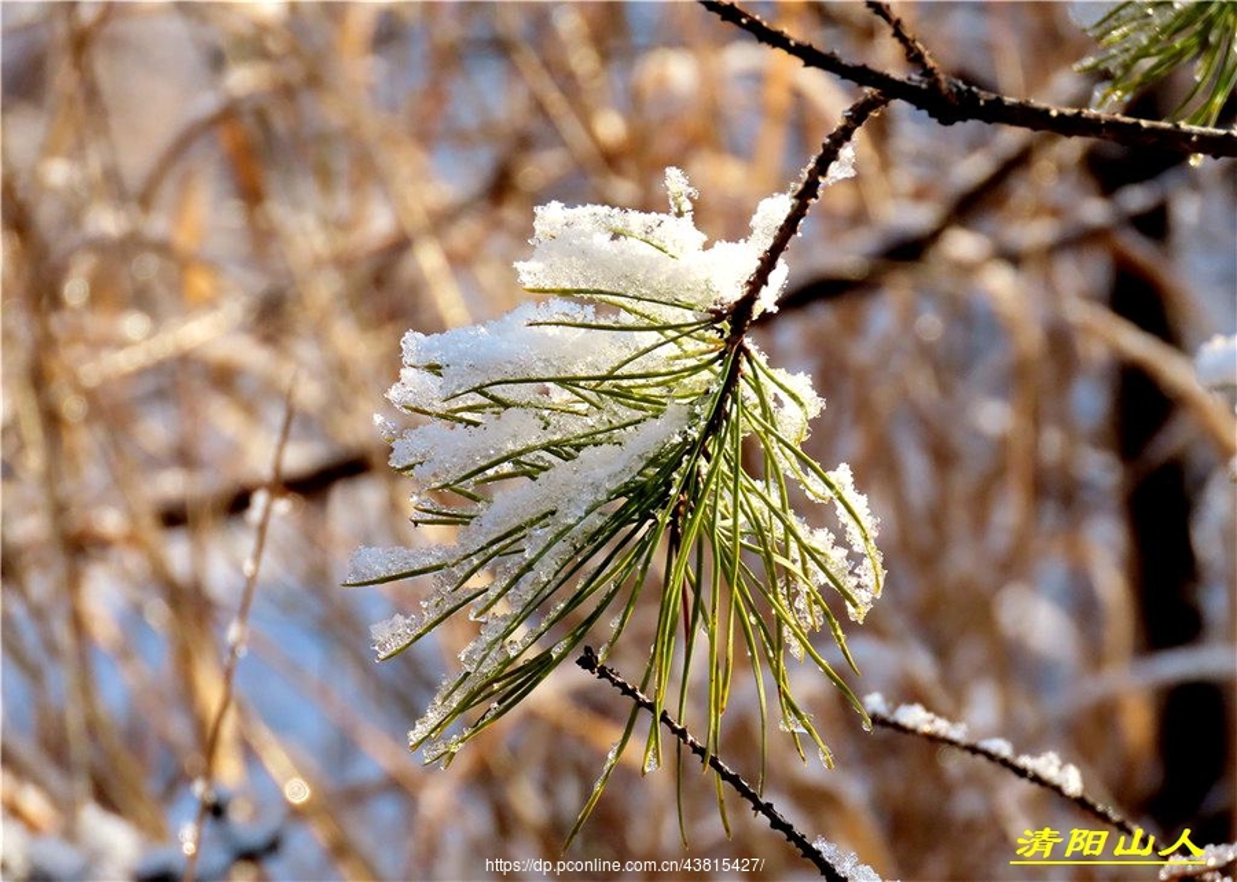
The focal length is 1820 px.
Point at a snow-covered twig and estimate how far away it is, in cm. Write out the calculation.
Position in the image: (995, 753)
Endpoints: (863, 698), (1135, 827)
Apparent size = √((1135 − 863)² + (827 − 698)²) = 301 px
True size ≈ 6.6 cm
Distance from the camera = focal length × true size / apparent size = 1820 × 6.6 / 301 = 39.9 cm
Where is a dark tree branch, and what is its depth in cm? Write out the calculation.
Position in the image: (714, 764)
Endpoints: (584, 651), (843, 879)
Apparent size = √((843 − 584)² + (879 − 651)²) = 345 px
True size ≈ 6.4 cm
Distance from the camera = focal length × true size / apparent size = 1820 × 6.4 / 345 = 33.8 cm
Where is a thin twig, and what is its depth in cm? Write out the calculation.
Position in the image: (1013, 768)
Endpoints: (867, 708), (1137, 829)
Apparent size = √((1137 − 867)² + (829 − 708)²) = 296 px
True size ≈ 6.3 cm
Distance from the camera = focal length × true size / apparent size = 1820 × 6.3 / 296 = 38.7 cm
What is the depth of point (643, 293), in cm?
34.4
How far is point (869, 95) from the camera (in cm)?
32.2
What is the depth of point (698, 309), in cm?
34.5
